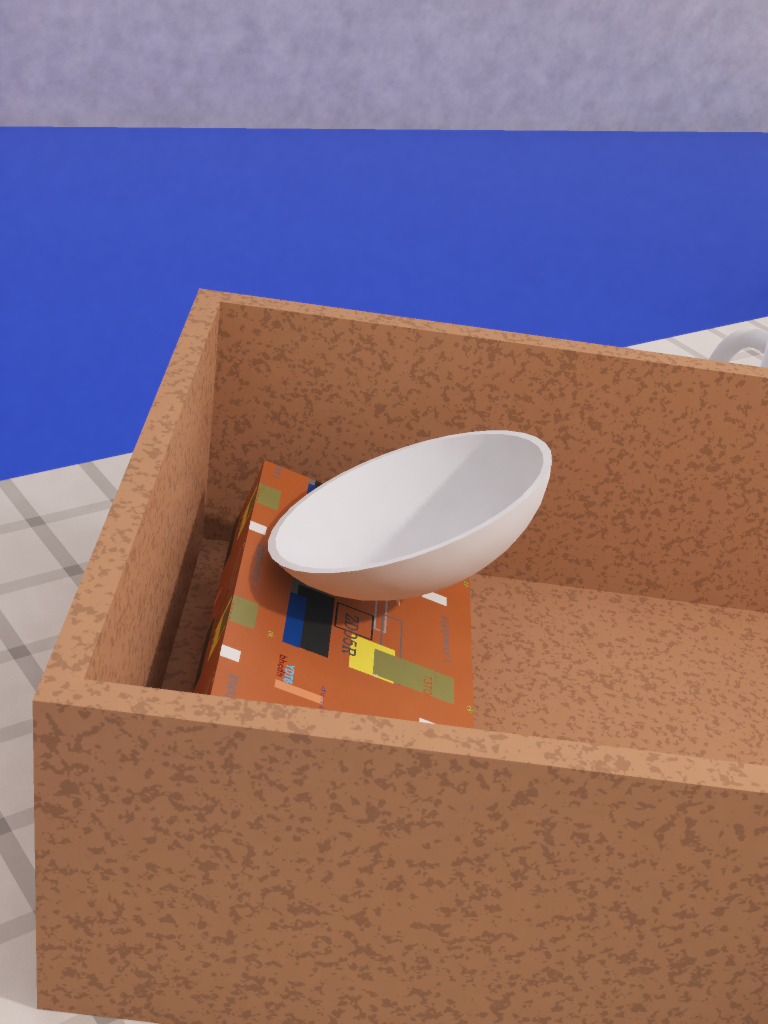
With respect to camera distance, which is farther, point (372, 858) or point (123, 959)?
point (123, 959)

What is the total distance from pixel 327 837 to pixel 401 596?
0.124m

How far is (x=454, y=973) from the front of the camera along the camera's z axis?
1.208ft

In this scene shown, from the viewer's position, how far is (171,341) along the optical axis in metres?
2.449

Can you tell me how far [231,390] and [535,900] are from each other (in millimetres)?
276

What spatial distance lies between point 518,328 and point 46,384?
995mm

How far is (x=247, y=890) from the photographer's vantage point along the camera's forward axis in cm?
35.3

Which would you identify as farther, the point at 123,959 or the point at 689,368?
the point at 689,368

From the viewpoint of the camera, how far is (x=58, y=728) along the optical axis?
0.324 m

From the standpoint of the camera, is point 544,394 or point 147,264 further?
point 147,264

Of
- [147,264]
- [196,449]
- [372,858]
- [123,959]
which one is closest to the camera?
[372,858]

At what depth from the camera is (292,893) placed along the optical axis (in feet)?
1.158

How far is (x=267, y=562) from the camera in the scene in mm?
482

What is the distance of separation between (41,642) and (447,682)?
169 mm

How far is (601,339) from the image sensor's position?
2725mm

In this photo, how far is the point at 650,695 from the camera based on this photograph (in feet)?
1.775

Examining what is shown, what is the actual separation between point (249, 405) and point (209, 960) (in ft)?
0.835

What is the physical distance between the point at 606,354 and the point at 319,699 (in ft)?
0.657

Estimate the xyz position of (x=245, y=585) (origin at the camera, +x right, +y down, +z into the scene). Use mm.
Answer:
(-49, 26, 465)

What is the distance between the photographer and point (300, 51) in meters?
3.563

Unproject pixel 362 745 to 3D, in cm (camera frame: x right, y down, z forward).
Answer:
(-0.5, 5.8, 32.3)

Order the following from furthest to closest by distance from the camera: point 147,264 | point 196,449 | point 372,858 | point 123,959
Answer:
point 147,264
point 196,449
point 123,959
point 372,858

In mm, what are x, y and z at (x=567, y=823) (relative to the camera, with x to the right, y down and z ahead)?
(47, 80, 335)
